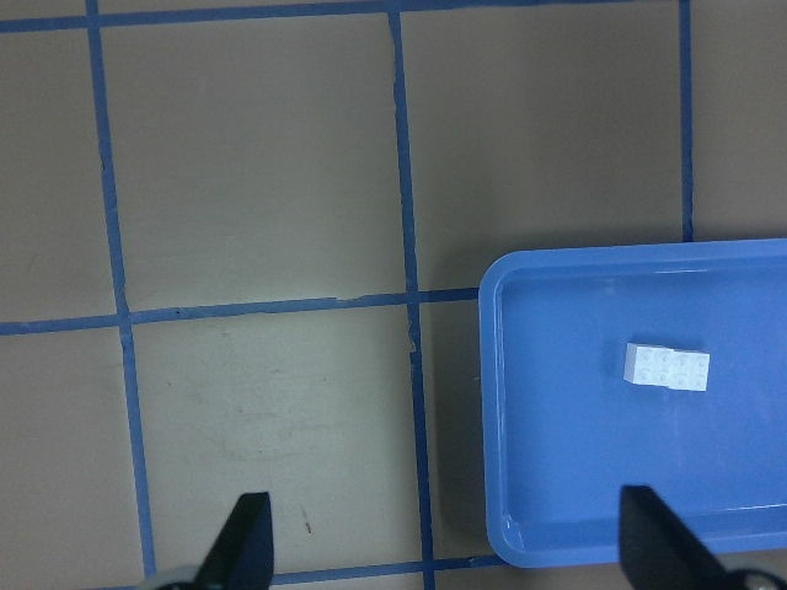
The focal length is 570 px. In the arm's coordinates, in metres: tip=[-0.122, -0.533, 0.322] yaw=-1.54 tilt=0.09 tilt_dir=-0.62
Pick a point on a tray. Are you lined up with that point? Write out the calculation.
Tray: at (572, 433)
Spot straight below the gripper: (393, 350)
Error right in the image ≈ 0.155 m
Error up in the image ≈ -0.077 m
Image right, in the arm's axes = (cos(yaw), sin(yaw)) = (cos(-1.54), sin(-1.54)) = (0.031, -1.000)
Image up, in the arm's axes = (-sin(yaw), cos(yaw)) = (1.000, 0.031)
Move = error right × image right + error up × image up = 0.155 × (0.031, -1.000) + (-0.077) × (1.000, 0.031) = (-0.072, -0.157) m
New position = tip + move = (-0.122, -0.533) + (-0.072, -0.157) = (-0.194, -0.690) m
Length of the move = √((-0.072)² + (-0.157)²) = 0.173 m
Lined up (within 0.02 m)? 0.173 ≥ 0.02, so no
